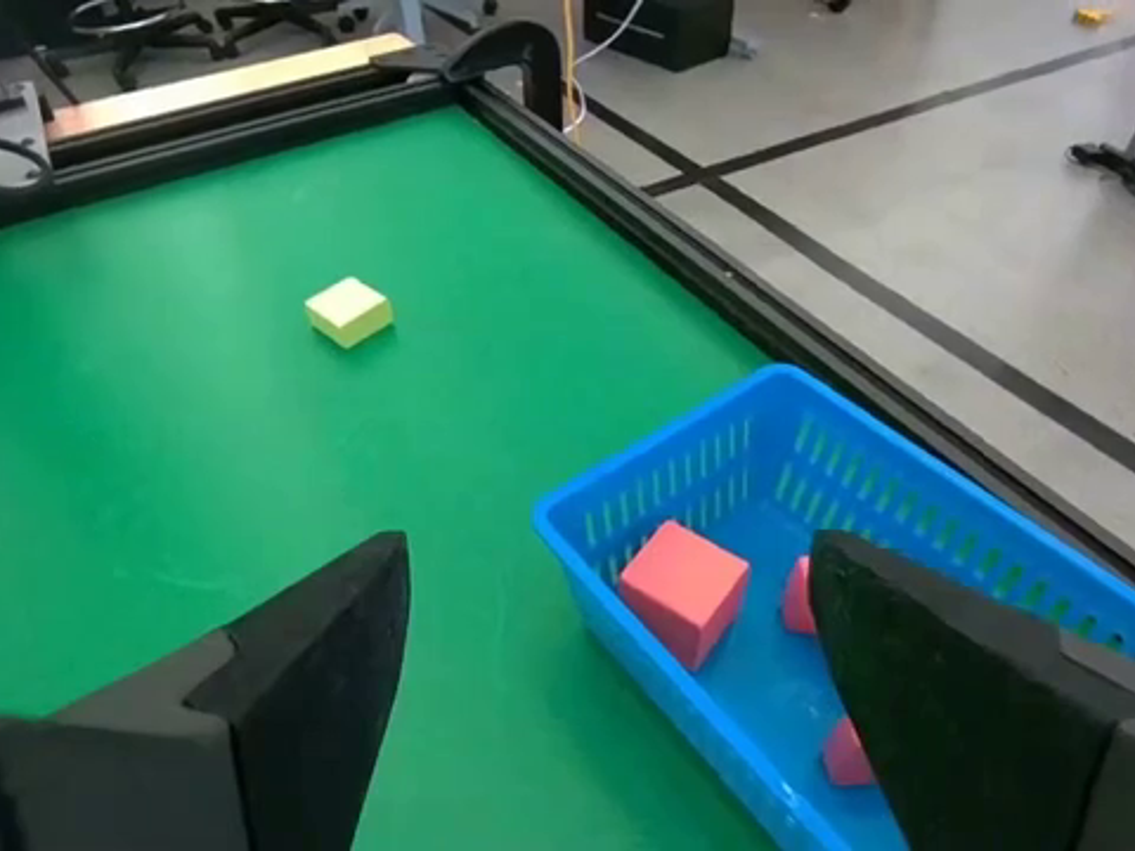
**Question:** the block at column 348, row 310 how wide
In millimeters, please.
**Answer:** Approximately 34 millimeters.

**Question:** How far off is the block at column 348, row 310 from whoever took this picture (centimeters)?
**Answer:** The camera is 37 centimeters from the block at column 348, row 310.

